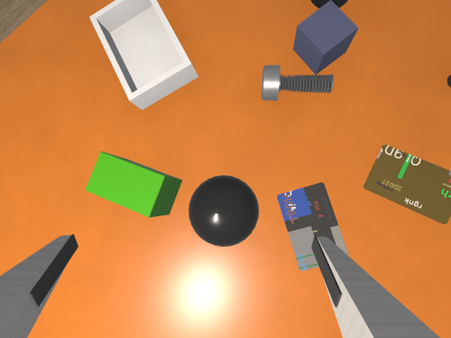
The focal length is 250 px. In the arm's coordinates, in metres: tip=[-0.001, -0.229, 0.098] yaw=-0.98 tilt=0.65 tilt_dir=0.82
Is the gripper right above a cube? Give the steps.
Cube: pixel (323, 36)
Where the gripper would land if lowered vertically: (236, 218)
Error right in the picture ≈ 0.086 m
Error up in the picture ≈ 0.183 m
Picture right, in the arm's axes = (cos(yaw), sin(yaw)) = (cos(-0.98), sin(-0.98)) = (0.557, -0.830)
Picture up, in the arm's axes = (-sin(yaw), cos(yaw)) = (0.830, 0.557)
Move = error right × picture right + error up × picture up = 0.086 × (0.557, -0.830) + 0.183 × (0.830, 0.557) = (0.200, 0.031) m
New position = tip + move = (-0.001, -0.229) + (0.200, 0.031) = (0.199, -0.198) m
Length of the move = √(0.200² + 0.031²) = 0.202 m
Lined up (within 0.02 m)? 0.202 ≥ 0.02, so no
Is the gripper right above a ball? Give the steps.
Ball: pixel (223, 210)
Where the gripper would land if lowered vertically: (236, 218)
Error right in the picture ≈ -0.011 m
Error up in the picture ≈ 0.006 m
Picture right, in the arm's axes = (cos(yaw), sin(yaw)) = (cos(-0.98), sin(-0.98)) = (0.557, -0.830)
Picture up, in the arm's axes = (-sin(yaw), cos(yaw)) = (0.830, 0.557)
Move = error right × picture right + error up × picture up = -0.011 × (0.557, -0.830) + 0.006 × (0.830, 0.557) = (-0.001, 0.012) m
New position = tip + move = (-0.001, -0.229) + (-0.001, 0.012) = (-0.002, -0.217) m
Length of the move = √((-0.001)² + 0.012²) = 0.012 m
Lined up (within 0.02 m)? 0.012 < 0.02, so yes
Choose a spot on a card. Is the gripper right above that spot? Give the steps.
Card: pixel (309, 221)
Where the gripper would land if lowered vertically: (236, 218)
Error right in the picture ≈ 0.073 m
Error up in the picture ≈ -0.007 m
Picture right, in the arm's axes = (cos(yaw), sin(yaw)) = (cos(-0.98), sin(-0.98)) = (0.557, -0.830)
Picture up, in the arm's axes = (-sin(yaw), cos(yaw)) = (0.830, 0.557)
Move = error right × picture right + error up × picture up = 0.073 × (0.557, -0.830) + (-0.007) × (0.830, 0.557) = (0.035, -0.064) m
New position = tip + move = (-0.001, -0.229) + (0.035, -0.064) = (0.034, -0.293) m
Length of the move = √(0.035² + (-0.064)²) = 0.073 m
Lined up (within 0.02 m)? 0.073 ≥ 0.02, so no
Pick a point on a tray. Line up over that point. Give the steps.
Tray: pixel (143, 50)
Where the gripper would land if lowered vertically: (236, 218)
Error right in the picture ≈ -0.133 m
Error up in the picture ≈ 0.213 m
Picture right, in the arm's axes = (cos(yaw), sin(yaw)) = (cos(-0.98), sin(-0.98)) = (0.557, -0.830)
Picture up, in the arm's axes = (-sin(yaw), cos(yaw)) = (0.830, 0.557)
Move = error right × picture right + error up × picture up = -0.133 × (0.557, -0.830) + 0.213 × (0.830, 0.557) = (0.103, 0.229) m
New position = tip + move = (-0.001, -0.229) + (0.103, 0.229) = (0.102, 0.000) m
Length of the move = √(0.103² + 0.229²) = 0.251 m
Lined up already (within 0.02 m)? 0.251 ≥ 0.02, so no
